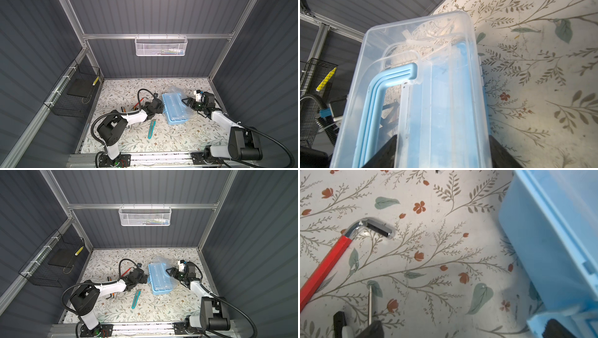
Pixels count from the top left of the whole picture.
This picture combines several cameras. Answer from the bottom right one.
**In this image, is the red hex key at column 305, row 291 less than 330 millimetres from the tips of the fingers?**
yes

